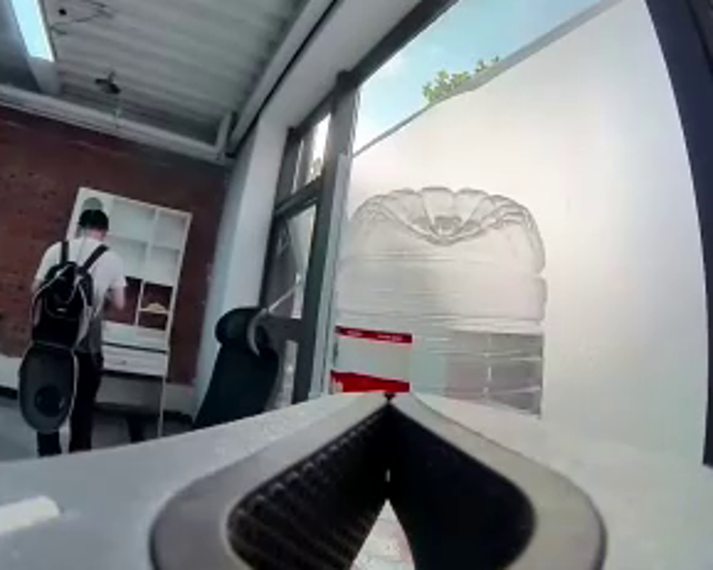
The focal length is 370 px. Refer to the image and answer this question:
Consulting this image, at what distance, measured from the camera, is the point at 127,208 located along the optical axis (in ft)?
9.72

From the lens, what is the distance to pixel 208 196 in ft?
11.05

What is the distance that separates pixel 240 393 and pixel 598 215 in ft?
3.98

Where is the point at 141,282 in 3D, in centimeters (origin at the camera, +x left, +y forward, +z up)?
(183.5, 304.4, -2.9)

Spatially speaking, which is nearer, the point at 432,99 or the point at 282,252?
the point at 432,99

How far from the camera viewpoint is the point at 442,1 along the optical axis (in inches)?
48.25

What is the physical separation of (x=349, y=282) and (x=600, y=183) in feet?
2.13

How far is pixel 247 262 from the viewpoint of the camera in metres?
2.59

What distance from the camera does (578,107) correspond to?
0.73 m

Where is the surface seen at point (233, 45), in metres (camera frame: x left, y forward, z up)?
(0.890, 2.174, 1.589)

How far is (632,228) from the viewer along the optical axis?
0.62 meters

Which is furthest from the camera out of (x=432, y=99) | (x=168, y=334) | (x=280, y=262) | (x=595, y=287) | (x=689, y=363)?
(x=168, y=334)

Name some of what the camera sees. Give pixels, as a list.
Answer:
- backpack [65,309]

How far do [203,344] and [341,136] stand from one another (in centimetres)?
219.8

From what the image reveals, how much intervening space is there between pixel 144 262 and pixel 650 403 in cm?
343.7

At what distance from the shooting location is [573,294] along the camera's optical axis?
0.74 m

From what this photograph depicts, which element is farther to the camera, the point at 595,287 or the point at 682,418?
the point at 595,287

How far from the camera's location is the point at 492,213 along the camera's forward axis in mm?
343
